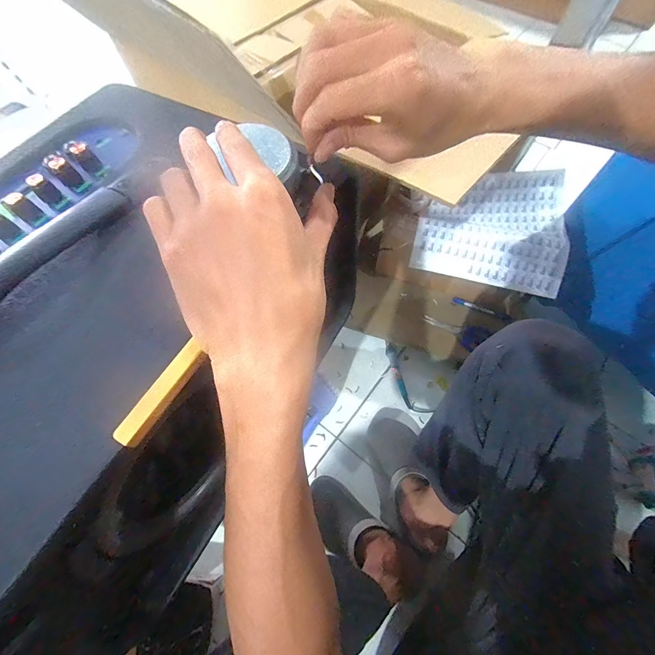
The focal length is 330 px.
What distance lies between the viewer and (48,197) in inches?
9.97

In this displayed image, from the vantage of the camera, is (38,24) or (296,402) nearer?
(296,402)

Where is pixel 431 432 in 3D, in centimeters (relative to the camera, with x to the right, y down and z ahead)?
(16.3, 16.5, 51.6)

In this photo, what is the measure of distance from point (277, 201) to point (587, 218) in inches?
24.74

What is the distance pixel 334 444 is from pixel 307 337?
23.42 inches

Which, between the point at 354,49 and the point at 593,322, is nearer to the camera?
the point at 354,49

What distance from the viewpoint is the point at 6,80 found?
1.093 m

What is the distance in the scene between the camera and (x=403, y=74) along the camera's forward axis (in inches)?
6.88

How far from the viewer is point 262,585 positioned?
0.190 m

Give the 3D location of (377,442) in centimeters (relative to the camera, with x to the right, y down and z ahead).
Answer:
(10.4, 24.0, 68.1)

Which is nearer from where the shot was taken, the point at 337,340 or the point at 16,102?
the point at 337,340

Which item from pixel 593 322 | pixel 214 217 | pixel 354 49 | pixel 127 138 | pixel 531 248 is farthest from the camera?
pixel 593 322

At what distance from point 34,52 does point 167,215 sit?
4.900 ft

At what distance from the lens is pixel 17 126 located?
1126 millimetres

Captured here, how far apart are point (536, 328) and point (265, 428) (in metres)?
0.314

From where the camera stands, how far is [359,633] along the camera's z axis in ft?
1.488

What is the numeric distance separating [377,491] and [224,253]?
2.121 ft

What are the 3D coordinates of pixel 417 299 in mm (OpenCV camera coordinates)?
(207, -64, 754)

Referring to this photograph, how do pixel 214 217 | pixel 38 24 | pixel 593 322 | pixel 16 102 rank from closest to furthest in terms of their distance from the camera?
pixel 214 217
pixel 593 322
pixel 38 24
pixel 16 102

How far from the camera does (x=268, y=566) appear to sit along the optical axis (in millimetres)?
187

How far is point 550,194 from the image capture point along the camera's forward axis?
618 mm

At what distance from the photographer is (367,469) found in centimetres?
69.0

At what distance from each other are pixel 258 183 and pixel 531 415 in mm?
335
